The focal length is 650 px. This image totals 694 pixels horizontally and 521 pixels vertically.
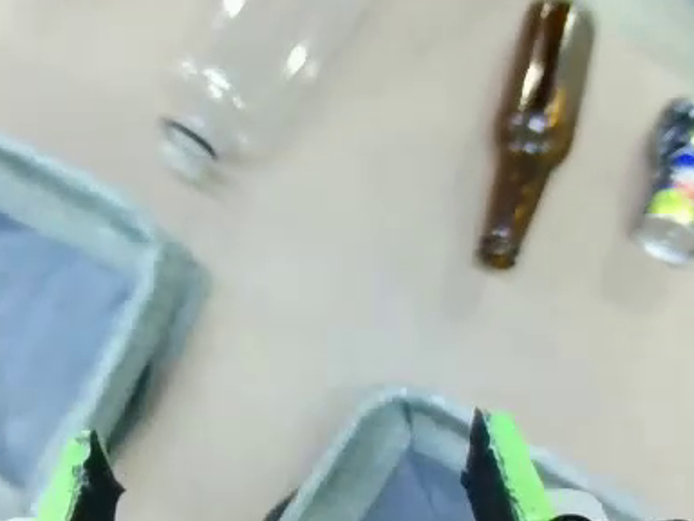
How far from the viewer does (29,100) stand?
43.8 centimetres

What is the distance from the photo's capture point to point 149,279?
30.9cm

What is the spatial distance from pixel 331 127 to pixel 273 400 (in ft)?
0.604

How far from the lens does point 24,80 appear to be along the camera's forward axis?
44.1 centimetres

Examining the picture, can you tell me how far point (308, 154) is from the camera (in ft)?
1.428

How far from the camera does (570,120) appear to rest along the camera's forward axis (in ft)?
1.319

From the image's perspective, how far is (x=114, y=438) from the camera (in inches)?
14.88

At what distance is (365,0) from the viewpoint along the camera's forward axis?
0.465 metres

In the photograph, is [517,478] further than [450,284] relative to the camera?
No

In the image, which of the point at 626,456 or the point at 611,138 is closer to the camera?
the point at 626,456

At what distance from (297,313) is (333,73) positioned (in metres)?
0.170

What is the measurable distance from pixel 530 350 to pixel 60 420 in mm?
304

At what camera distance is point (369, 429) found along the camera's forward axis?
0.347 metres

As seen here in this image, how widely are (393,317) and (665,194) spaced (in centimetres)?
19.9

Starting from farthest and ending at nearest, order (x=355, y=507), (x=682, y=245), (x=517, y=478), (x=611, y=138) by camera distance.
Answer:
(x=611, y=138), (x=682, y=245), (x=355, y=507), (x=517, y=478)

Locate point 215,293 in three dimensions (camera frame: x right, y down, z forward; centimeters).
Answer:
(-8.3, 2.1, 41.2)

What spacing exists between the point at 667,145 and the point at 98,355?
0.407 meters

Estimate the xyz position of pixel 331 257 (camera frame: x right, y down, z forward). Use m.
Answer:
(-0.010, -0.002, 0.420)

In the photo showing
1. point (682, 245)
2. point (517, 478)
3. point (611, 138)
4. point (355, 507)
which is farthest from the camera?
point (611, 138)

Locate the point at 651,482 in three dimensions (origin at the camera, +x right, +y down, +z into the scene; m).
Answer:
(0.208, 0.145, 0.395)

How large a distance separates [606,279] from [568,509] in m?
0.343

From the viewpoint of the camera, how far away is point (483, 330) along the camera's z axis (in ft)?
1.358
